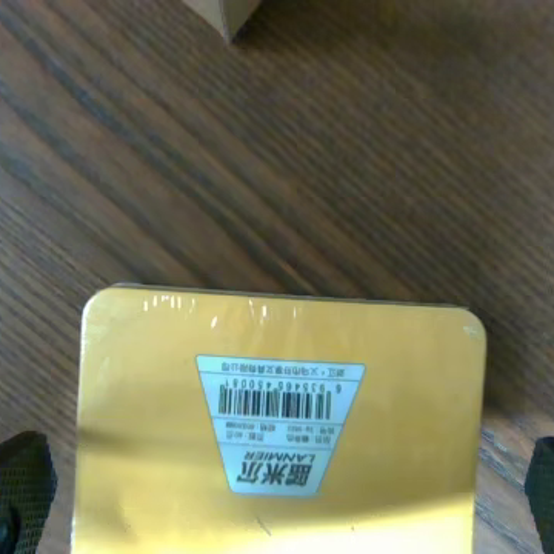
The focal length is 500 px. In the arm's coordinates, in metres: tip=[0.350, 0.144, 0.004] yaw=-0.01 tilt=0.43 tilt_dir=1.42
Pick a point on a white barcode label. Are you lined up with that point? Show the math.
White barcode label: pixel (277, 399)
Going straight down, the gripper lands at: (291, 459)
Error right in the image ≈ -0.003 m
Error up in the image ≈ 0.011 m
Image right, in the arm's axes = (cos(yaw), sin(yaw)) = (cos(-0.01), sin(-0.01)) = (1.000, -0.010)
Image up, in the arm's axes = (-sin(yaw), cos(yaw)) = (0.010, 1.000)
Move = error right × image right + error up × image up = -0.003 × (1.000, -0.010) + 0.011 × (0.010, 1.000) = (-0.003, 0.011) m
Goal = tip + move = (0.350, 0.144) + (-0.003, 0.011) = (0.347, 0.155) m
Distance to move = √((-0.003)² + 0.011²) = 0.011 m
Lined up (within 0.02 m)? 0.011 < 0.02, so yes
